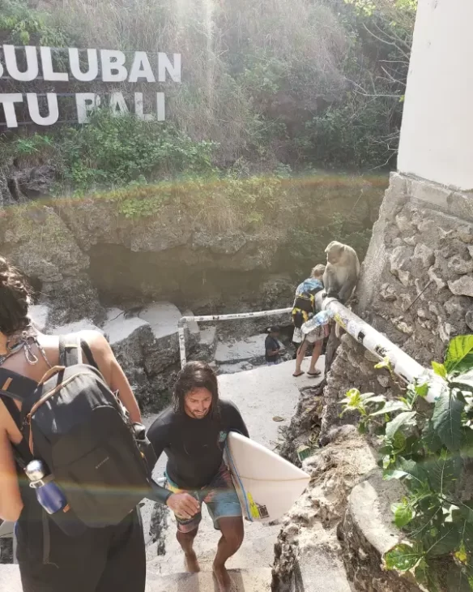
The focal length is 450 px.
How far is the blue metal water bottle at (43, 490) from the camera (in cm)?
120.5
